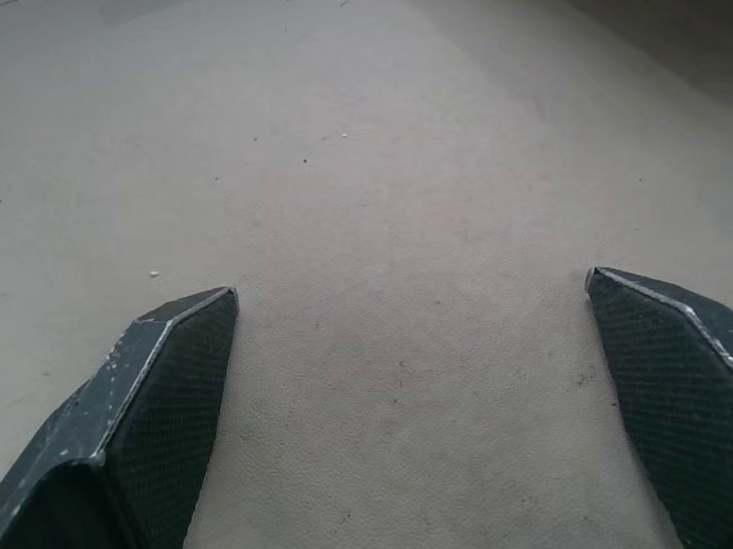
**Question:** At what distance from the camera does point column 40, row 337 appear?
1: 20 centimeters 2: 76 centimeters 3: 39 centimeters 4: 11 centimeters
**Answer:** 4

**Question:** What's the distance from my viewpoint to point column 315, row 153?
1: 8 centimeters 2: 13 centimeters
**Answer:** 2

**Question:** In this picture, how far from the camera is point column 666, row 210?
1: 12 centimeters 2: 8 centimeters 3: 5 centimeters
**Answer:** 1

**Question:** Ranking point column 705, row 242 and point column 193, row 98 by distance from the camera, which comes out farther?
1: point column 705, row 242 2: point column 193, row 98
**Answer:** 2

